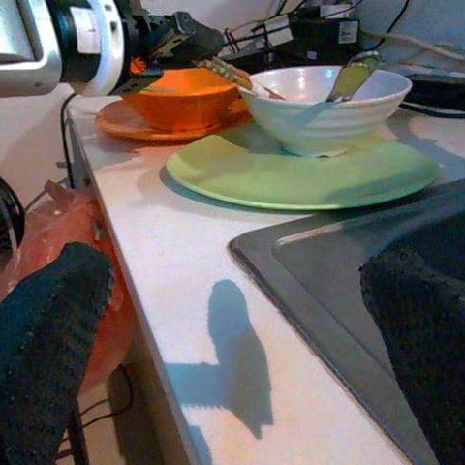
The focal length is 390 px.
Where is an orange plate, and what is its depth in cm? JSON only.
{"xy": [118, 118], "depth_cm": 50.6}
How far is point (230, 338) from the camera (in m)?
0.186
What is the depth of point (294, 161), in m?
0.355
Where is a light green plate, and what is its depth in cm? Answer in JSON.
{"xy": [238, 165], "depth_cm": 35.7}
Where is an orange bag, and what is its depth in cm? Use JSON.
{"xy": [66, 218], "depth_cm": 47.0}
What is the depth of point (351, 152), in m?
0.363
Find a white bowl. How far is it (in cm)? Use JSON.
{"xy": [335, 126], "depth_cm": 32.1}
